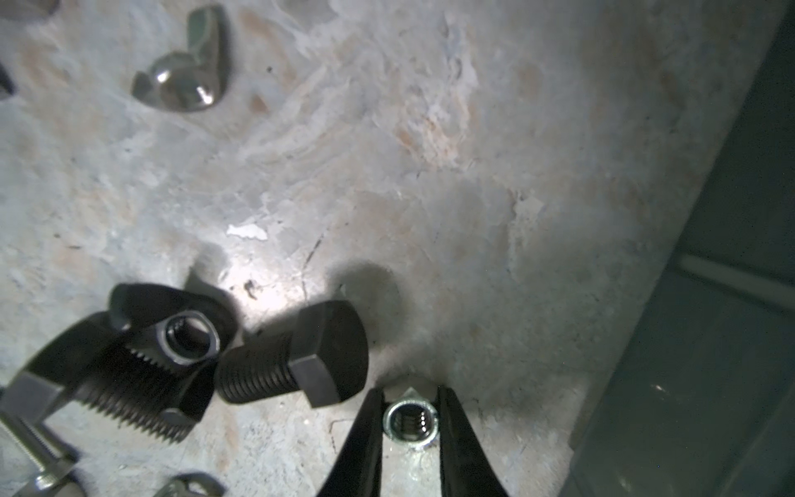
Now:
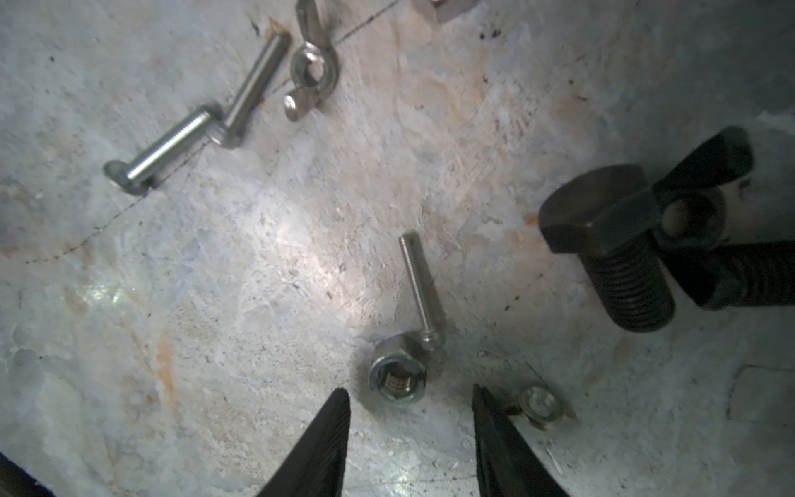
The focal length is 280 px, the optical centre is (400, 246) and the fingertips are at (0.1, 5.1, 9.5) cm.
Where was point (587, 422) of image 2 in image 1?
[238, 495]
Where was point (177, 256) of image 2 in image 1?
out of view
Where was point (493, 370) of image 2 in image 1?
[139, 477]
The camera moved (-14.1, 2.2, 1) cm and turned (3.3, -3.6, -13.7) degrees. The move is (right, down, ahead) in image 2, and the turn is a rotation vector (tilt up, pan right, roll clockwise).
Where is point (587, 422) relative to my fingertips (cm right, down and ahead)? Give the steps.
Match in image 1: (238, 495)
Lens distortion: small
Corrected for the turn = (238, 495) rotated by (-3.3, 3.6, 13.7) degrees = (198, 469)
Disparity in x = 198 − 587 = -389 px
Pixels from centre = 198 − 400 = -202 px
Depth = (focal length × move right − pixels from centre × move ahead) ÷ disparity = (280 × (-14.1) − (-202) × 1) ÷ (-389) = (-3948 − (-202)) ÷ (-389) = -3746 ÷ (-389) = 9.6 cm
Right of the camera ≈ 6.5 cm
Down from the camera ≈ 5.7 cm
From the fingertips = (right, down, depth) − fingertips = (6.5, 5.7, 9.6) − (0.1, 5.1, 9.5) = (6.4, 0.6, 0.1) cm
Between the fingers? no
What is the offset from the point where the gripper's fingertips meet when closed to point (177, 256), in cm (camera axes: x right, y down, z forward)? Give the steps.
Match in image 1: out of view, so can't triangulate
Depth ≈ 10.2 cm
Right of the camera = (x − centre x) × depth ÷ focal length = (177 − 400) × 10.2 ÷ 280 = -8.1 cm
Down from the camera = (y − centre y) × depth ÷ focal length = (256 − 246) × 10.2 ÷ 280 = 0.4 cm
From the fingertips = (right, down, depth) − fingertips = (-8.1, 0.4, 10.2) − (0.1, 5.1, 9.5) = (-8.2, -4.7, 0.7) cm
Between the fingers? no
